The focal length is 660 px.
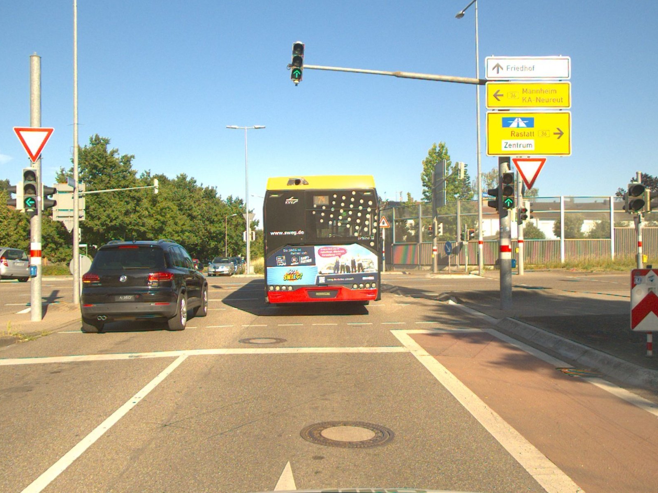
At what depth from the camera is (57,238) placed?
6620 cm

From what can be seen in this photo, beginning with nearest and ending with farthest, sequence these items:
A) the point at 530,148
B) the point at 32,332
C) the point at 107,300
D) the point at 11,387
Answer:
the point at 11,387, the point at 107,300, the point at 32,332, the point at 530,148

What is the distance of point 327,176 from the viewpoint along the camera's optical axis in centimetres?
1410

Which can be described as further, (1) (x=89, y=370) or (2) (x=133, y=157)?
(2) (x=133, y=157)

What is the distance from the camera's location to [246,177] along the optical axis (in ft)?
134

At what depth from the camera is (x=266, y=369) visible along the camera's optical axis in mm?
8485

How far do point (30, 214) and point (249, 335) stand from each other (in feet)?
214

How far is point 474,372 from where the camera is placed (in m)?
8.21

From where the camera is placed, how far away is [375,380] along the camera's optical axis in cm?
772

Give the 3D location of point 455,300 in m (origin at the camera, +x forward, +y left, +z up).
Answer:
(17.96, -3.42, -1.39)

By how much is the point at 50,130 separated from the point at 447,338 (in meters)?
9.57

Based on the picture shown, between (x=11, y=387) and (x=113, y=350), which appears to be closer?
(x=11, y=387)

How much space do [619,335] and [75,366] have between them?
8122 millimetres

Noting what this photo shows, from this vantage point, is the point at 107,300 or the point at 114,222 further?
the point at 114,222

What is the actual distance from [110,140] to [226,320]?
6036 cm

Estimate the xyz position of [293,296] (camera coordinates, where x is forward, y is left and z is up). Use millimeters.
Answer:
(14052, 748, -1010)

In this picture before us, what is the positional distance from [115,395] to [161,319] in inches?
202

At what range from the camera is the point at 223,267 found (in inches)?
2013

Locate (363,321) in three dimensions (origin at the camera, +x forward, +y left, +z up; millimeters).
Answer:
(13737, -716, -1473)

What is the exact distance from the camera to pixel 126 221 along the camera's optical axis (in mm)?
67172

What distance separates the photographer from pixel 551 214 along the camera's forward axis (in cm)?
4992

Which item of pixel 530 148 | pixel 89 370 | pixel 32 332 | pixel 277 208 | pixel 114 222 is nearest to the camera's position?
pixel 89 370

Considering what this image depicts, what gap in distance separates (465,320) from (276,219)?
4.43 m
